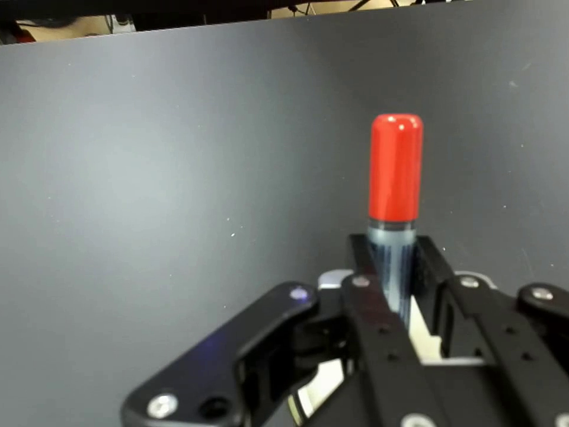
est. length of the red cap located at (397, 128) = 3.8 centimeters.
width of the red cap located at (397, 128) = 1.8 centimeters.
